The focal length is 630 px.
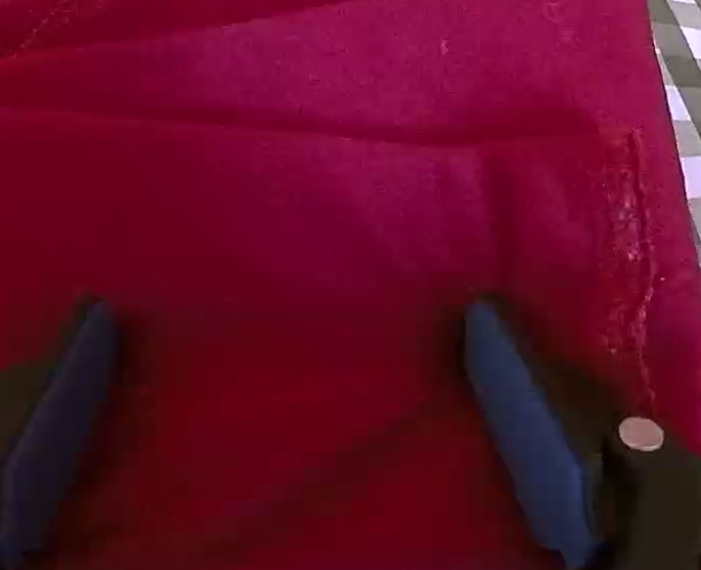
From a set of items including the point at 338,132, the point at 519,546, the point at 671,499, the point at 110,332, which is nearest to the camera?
the point at 671,499

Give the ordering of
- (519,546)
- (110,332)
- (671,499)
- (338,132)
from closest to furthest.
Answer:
(671,499)
(519,546)
(110,332)
(338,132)

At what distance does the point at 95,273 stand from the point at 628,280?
111mm

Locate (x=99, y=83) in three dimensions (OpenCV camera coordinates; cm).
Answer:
(-6.2, -4.8, 13.9)

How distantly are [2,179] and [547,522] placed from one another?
0.128 m

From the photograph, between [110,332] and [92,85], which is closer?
[110,332]

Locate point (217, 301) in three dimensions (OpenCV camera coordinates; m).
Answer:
(-0.027, 0.004, 0.125)

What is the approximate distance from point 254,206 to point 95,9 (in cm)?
9.9

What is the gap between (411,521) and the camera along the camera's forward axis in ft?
0.325

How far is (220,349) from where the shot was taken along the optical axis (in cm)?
12.1

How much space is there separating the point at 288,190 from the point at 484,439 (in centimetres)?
6.3

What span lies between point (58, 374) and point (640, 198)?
0.119 meters

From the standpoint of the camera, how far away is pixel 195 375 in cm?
11.6

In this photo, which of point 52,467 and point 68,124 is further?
point 68,124

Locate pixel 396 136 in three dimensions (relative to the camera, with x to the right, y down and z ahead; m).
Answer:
(0.011, -0.033, 0.138)

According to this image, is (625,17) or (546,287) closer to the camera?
(546,287)

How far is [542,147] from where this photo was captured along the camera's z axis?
0.133 meters

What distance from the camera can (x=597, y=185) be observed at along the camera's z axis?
128mm

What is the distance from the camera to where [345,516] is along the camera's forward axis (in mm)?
100

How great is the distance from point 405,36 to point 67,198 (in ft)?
0.295

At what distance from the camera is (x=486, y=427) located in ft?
0.357

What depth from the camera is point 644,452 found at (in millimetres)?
73

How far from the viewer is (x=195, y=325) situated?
0.124 meters
